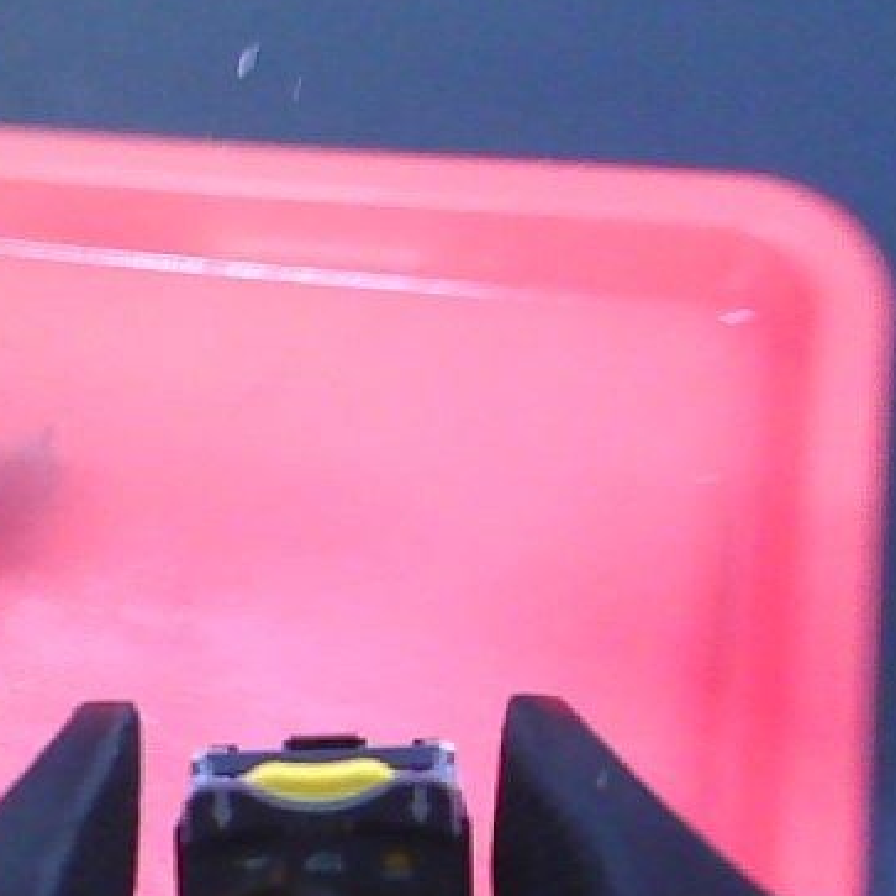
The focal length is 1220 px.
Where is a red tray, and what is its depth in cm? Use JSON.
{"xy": [280, 440], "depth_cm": 34.9}
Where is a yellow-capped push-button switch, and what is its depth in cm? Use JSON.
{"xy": [285, 778], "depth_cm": 11.1}
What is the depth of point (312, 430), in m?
0.348
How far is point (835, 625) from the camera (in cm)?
27.7
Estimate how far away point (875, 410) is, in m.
0.292
